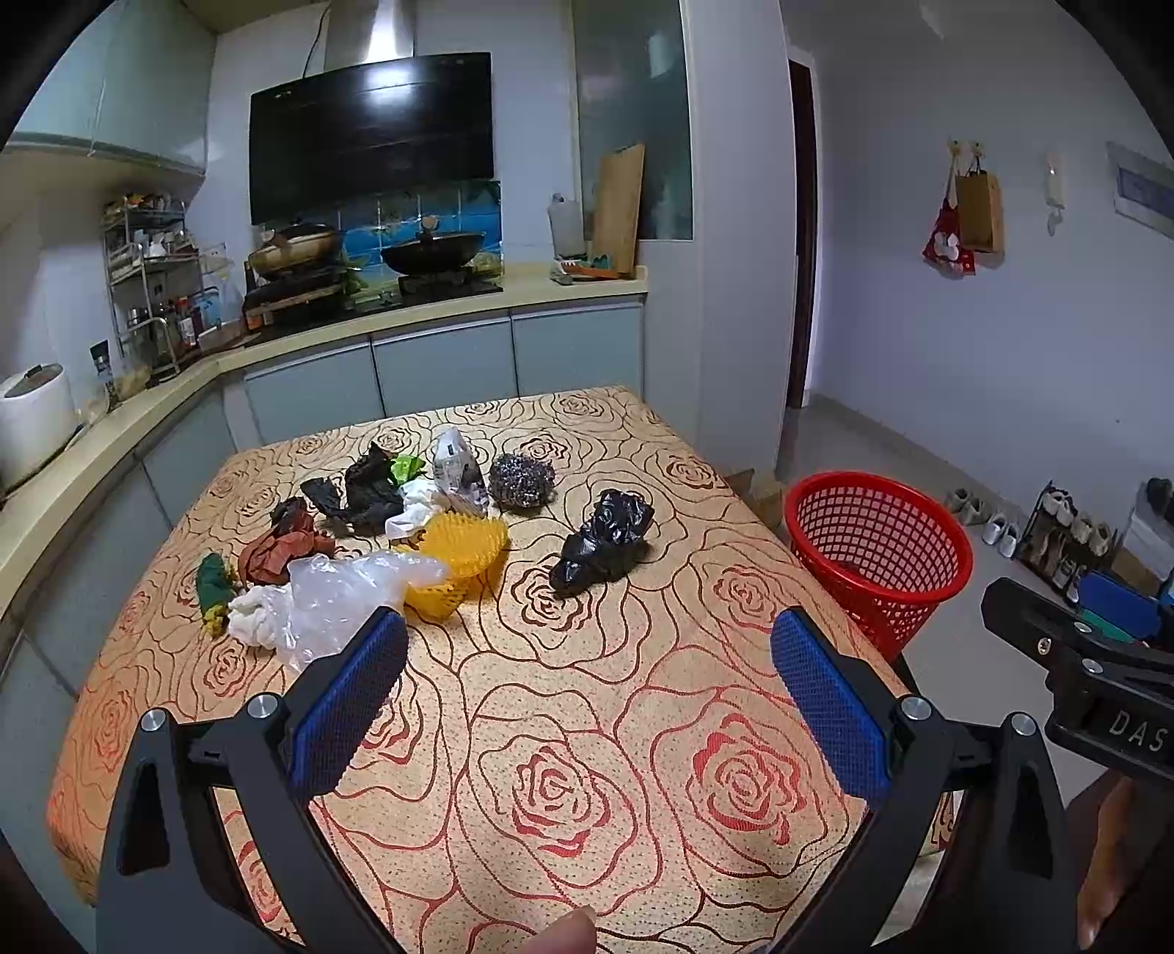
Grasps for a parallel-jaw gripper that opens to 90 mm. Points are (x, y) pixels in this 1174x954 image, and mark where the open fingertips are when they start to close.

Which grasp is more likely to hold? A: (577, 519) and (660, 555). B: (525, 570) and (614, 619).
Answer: A

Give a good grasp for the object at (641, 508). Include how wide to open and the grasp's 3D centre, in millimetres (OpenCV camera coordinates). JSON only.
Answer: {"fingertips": [[553, 531], [651, 575]], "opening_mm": 88, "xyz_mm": [9, 47, 328]}

